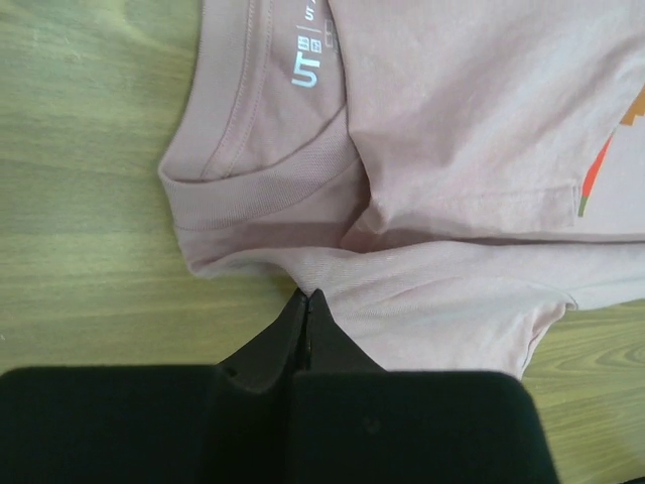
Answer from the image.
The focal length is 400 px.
More than 0.12 metres between the camera and the spot at pixel 501,20?

yep

The spot at pixel 501,20 from the spot at pixel 428,339, distance? Round it.

0.19 metres

How far from the spot at pixel 365,45 is the spot at pixel 321,285? Round it.

0.11 metres

